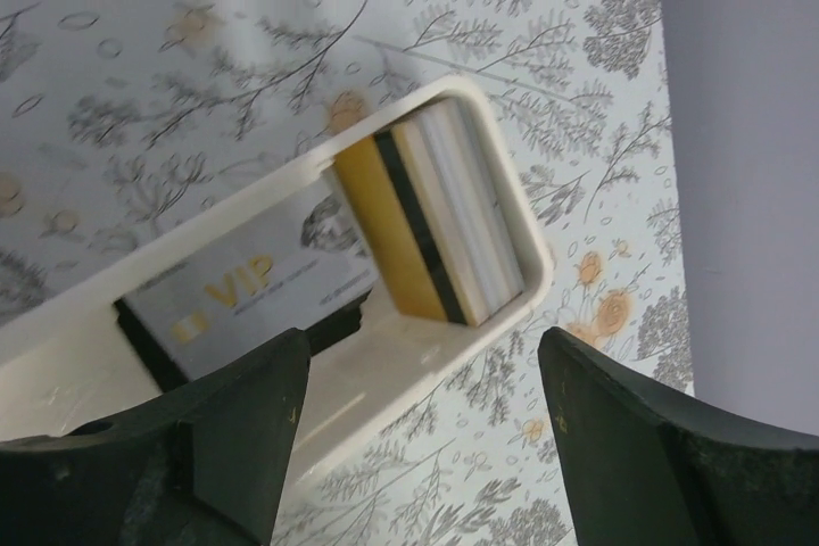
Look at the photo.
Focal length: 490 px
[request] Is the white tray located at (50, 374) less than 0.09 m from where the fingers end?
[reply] No.
